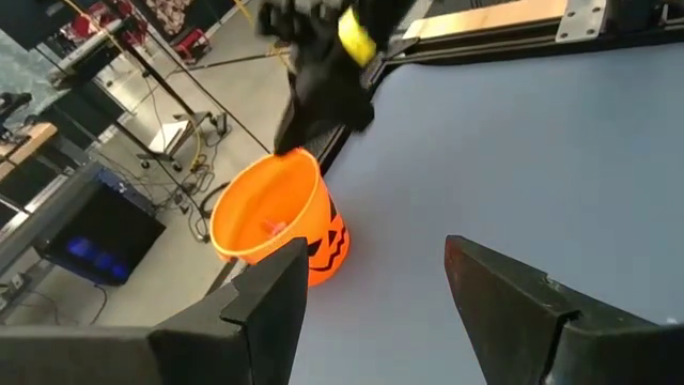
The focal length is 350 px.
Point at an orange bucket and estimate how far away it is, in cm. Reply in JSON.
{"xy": [274, 208], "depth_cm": 46.8}
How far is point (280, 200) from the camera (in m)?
0.47
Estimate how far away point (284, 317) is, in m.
0.08
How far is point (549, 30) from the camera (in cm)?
51.5
